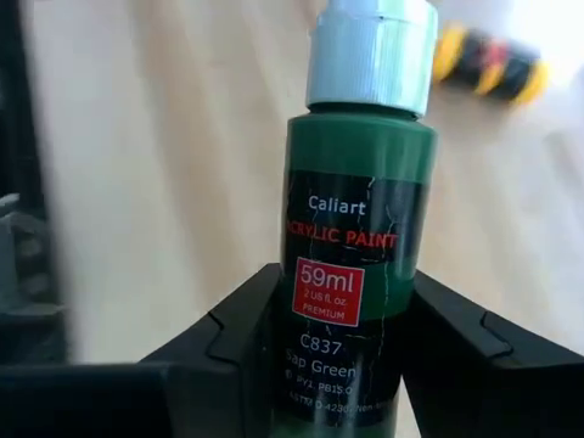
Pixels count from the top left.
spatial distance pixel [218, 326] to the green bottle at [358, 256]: 1.1 inches
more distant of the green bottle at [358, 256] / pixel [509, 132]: pixel [509, 132]
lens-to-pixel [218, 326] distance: 2.8 inches
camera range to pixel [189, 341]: 2.6 inches
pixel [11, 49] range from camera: 9.9 inches
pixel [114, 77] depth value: 10.0 inches
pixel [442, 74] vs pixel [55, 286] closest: pixel [55, 286]
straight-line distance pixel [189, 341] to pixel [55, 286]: 6.7 inches
